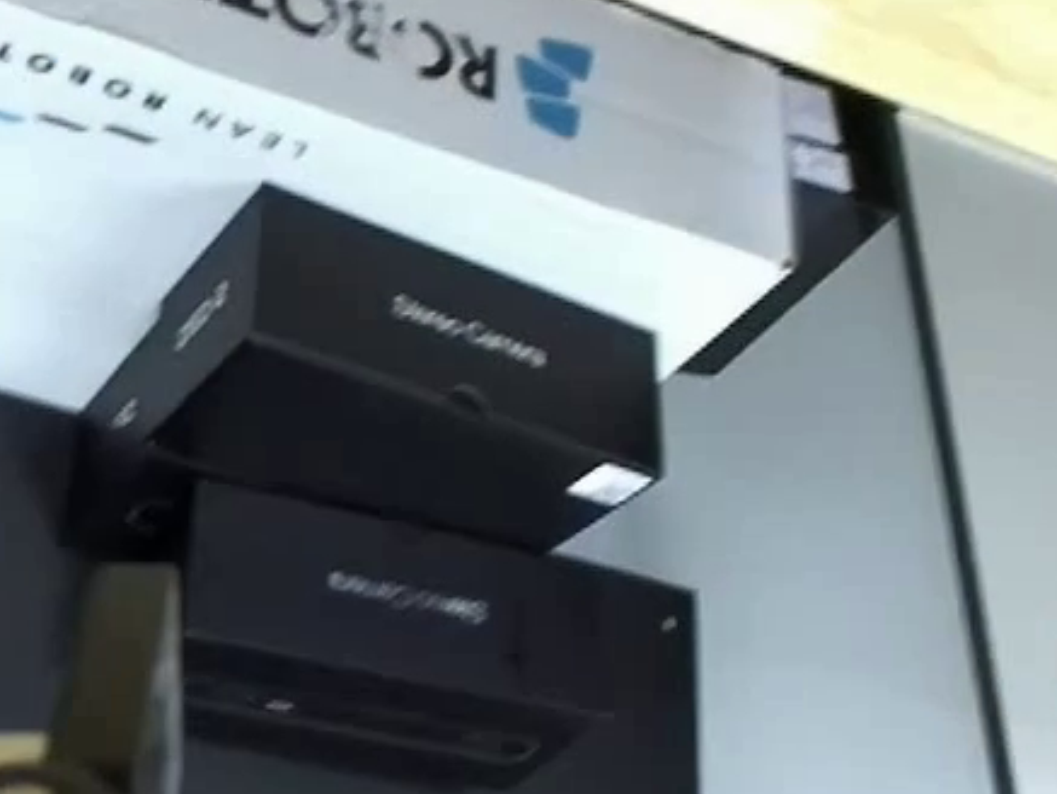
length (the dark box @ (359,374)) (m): 0.218
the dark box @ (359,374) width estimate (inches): 4.7
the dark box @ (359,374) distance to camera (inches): 27.6
